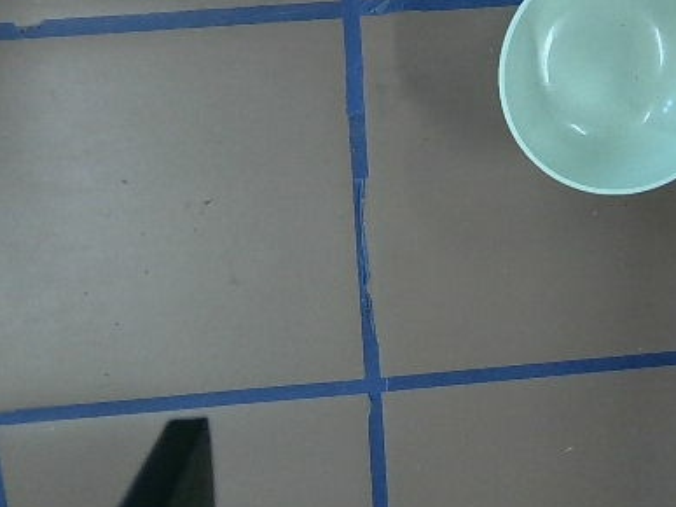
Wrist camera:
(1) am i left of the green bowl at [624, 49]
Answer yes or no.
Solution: Yes
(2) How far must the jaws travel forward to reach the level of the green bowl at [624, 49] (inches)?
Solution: 13.3 in
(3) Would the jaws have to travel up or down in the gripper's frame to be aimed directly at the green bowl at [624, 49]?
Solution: Up
